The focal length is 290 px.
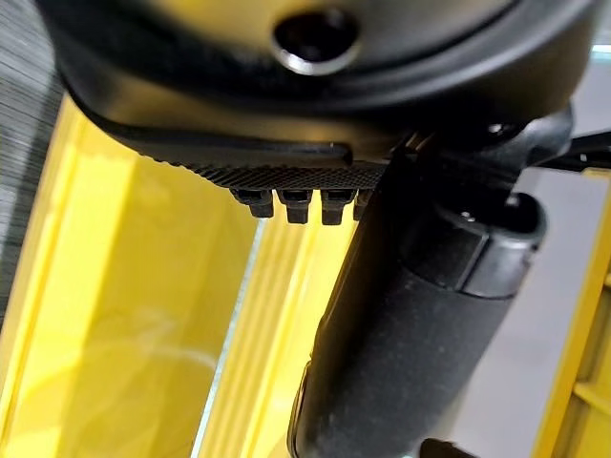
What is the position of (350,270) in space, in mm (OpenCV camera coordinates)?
(7, 7, 64)

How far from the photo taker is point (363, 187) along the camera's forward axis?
0.368 feet

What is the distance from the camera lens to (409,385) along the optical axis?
2.48 inches

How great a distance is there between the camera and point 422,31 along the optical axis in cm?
4.0

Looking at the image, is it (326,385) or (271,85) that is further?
(326,385)

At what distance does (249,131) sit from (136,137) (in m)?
0.03

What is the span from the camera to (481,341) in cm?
5.9

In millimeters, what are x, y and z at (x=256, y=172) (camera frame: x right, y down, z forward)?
(-20, -22, 93)

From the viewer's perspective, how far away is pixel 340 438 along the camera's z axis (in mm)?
72

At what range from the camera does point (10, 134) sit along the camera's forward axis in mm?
466

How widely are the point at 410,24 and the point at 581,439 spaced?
0.66 m

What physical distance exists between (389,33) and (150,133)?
50 millimetres

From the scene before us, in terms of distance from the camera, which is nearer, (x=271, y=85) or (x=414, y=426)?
(x=271, y=85)

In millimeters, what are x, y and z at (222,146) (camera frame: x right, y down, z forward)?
(-21, -21, 64)

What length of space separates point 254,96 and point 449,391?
2.79 inches

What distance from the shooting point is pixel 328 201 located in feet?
0.50

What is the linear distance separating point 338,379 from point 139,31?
72mm

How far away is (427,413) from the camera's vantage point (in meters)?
0.07

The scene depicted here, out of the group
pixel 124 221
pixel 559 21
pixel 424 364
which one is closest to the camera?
pixel 559 21

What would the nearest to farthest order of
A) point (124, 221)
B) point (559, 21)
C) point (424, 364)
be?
1. point (559, 21)
2. point (424, 364)
3. point (124, 221)

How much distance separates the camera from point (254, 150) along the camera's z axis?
0.209 ft

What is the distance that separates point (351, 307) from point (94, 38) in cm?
6.2

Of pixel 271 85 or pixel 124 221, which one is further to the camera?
pixel 124 221
